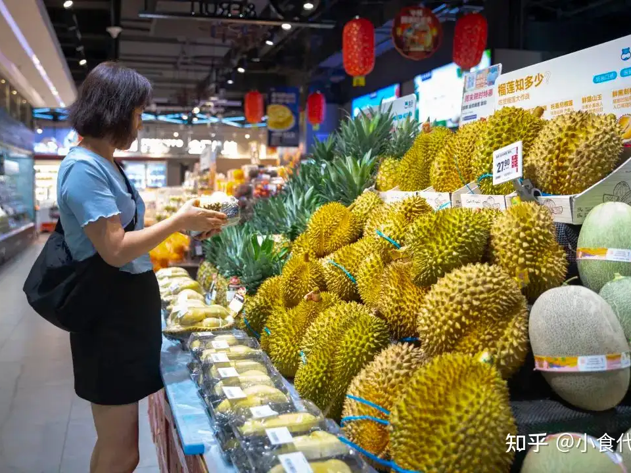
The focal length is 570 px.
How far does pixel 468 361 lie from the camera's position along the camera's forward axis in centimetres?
126

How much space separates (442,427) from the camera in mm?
1121

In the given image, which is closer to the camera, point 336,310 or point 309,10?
point 336,310

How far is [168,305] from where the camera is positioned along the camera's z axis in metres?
2.92

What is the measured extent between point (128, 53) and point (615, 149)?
16411mm

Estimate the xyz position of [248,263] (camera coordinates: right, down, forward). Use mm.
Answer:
(-320, 130, 2682)

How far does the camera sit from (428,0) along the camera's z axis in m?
8.82

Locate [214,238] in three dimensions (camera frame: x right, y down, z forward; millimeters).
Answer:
(-676, 11, 3776)

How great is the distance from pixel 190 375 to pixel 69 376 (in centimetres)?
302

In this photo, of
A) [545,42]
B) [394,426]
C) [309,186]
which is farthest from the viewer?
[545,42]

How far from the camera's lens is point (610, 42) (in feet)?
5.95

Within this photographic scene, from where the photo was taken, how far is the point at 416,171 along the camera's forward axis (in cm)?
234

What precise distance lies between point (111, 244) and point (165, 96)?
71.4 ft

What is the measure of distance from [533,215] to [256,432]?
906 mm

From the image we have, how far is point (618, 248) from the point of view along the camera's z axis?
1485mm

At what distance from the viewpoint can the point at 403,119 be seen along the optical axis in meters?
3.00

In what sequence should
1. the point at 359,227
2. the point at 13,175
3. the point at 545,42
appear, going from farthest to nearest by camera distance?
1. the point at 13,175
2. the point at 545,42
3. the point at 359,227

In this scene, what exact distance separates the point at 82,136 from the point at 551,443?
5.16ft

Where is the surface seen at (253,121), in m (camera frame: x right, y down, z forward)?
(-1.60, -2.96, 14.50)

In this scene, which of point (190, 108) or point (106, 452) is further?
point (190, 108)

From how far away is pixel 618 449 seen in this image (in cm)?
129

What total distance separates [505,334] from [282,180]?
3.70 m

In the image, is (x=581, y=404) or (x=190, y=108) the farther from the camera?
(x=190, y=108)
